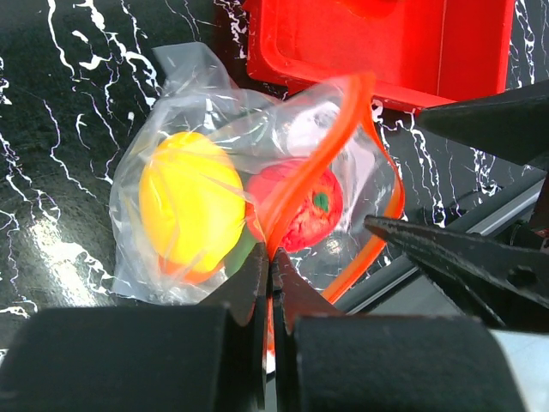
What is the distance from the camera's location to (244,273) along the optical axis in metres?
0.109

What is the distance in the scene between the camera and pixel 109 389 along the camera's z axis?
30mm

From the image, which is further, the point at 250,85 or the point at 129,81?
the point at 250,85

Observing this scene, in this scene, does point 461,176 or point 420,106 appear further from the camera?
point 461,176

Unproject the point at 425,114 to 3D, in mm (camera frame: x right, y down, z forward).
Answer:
(89, -56, 196)

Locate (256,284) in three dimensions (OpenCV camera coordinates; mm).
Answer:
(-6, 22, 96)

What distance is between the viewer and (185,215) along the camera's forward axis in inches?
8.01

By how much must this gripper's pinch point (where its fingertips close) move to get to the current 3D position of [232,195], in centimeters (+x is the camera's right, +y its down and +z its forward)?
(-2.6, -2.8, 6.2)

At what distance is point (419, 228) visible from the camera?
6.23 inches

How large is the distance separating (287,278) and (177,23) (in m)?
0.273

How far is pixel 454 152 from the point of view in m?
0.452

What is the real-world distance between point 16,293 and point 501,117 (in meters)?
0.346

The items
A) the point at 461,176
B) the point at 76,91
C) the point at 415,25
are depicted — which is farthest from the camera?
the point at 461,176

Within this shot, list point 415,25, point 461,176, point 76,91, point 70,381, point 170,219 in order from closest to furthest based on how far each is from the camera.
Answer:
point 70,381, point 170,219, point 76,91, point 415,25, point 461,176

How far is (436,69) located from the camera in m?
0.419

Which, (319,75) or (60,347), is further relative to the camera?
(319,75)

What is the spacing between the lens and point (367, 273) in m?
0.405

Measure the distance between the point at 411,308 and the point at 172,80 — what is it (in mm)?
393

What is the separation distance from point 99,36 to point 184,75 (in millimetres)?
70

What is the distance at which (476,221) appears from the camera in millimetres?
492

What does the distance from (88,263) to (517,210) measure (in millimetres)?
597

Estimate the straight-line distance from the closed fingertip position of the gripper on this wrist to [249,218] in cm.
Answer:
6.9

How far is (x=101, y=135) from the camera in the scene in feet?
0.889

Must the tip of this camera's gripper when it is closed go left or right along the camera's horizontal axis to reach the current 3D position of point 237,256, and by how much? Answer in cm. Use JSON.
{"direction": "left", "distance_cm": 2.3}

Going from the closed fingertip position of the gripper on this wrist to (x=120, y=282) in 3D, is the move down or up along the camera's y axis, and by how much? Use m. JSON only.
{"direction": "down", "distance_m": 0.044}

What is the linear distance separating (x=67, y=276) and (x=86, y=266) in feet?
0.051

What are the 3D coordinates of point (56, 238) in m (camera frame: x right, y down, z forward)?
(-0.175, 0.023, 0.264)
